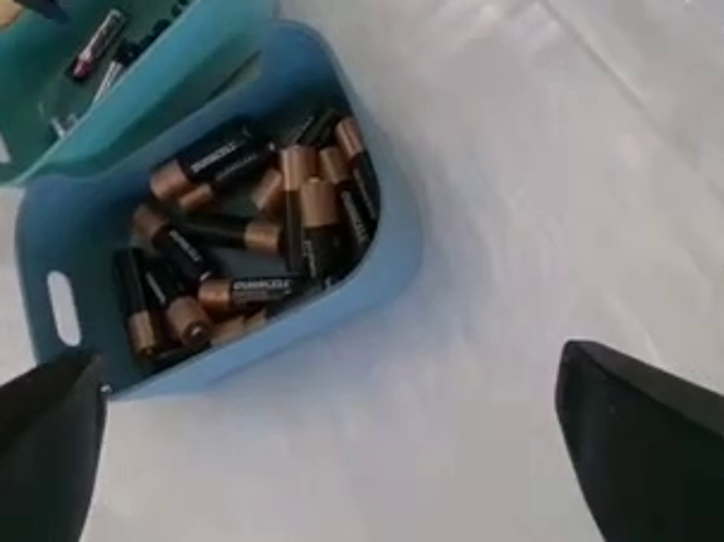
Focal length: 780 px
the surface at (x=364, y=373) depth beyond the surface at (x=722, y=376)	48 millimeters
